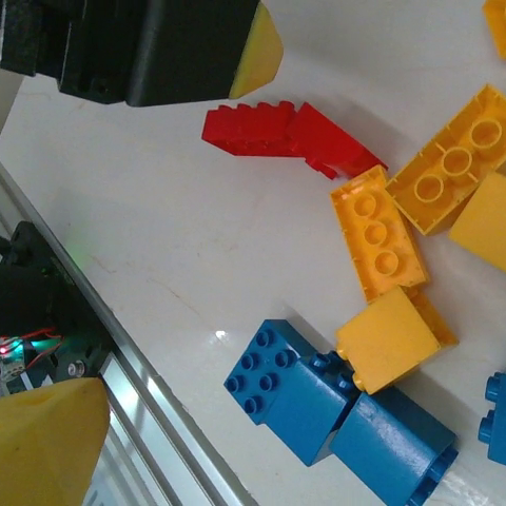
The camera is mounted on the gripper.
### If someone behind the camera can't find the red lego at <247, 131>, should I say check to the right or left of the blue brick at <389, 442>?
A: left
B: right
A

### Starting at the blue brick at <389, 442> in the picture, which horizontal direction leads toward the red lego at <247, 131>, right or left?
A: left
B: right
A

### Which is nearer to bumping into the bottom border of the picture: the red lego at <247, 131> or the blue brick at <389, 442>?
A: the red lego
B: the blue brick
B

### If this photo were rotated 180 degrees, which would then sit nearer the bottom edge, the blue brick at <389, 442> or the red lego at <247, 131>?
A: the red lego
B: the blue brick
A

